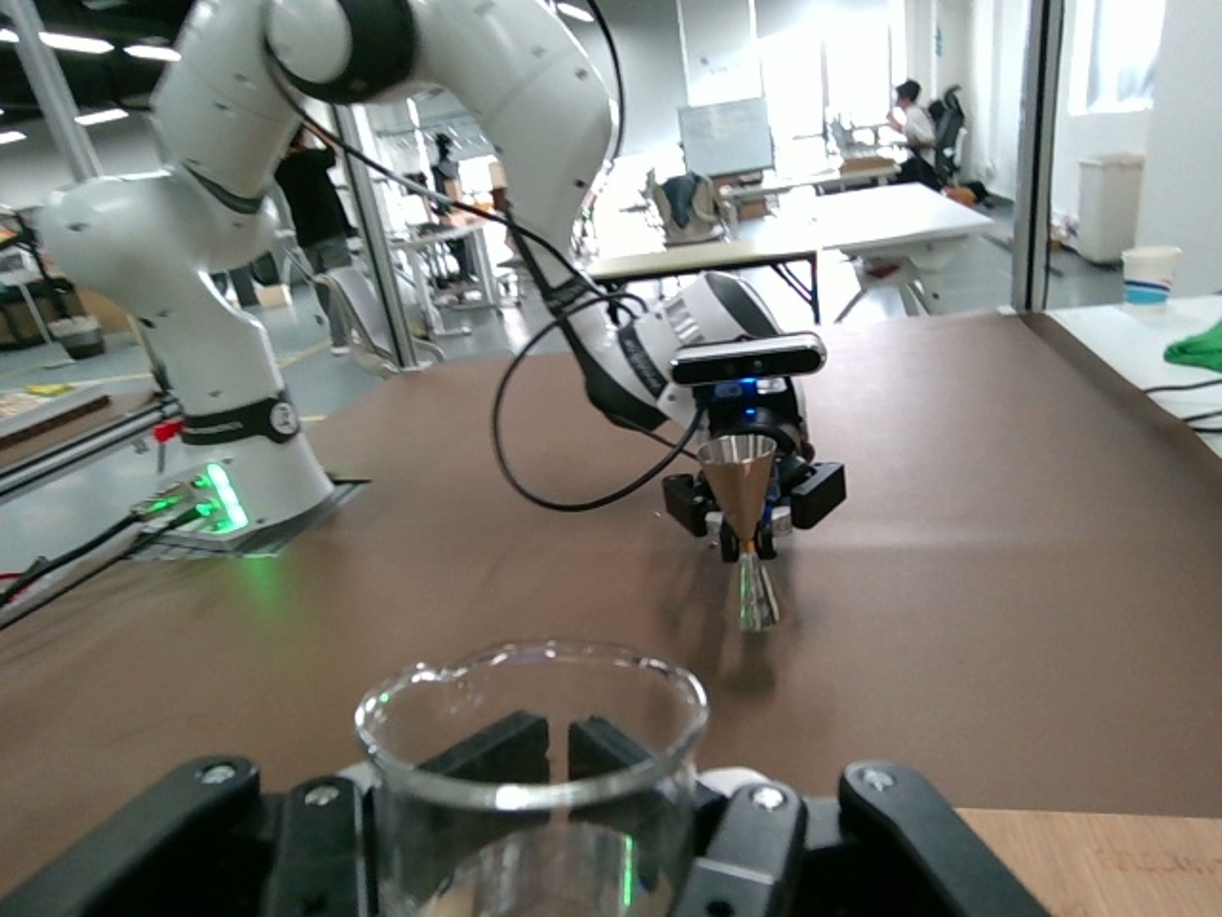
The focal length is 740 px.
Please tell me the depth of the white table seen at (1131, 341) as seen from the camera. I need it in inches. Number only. 39.8
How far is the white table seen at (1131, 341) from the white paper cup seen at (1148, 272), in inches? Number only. 7.3
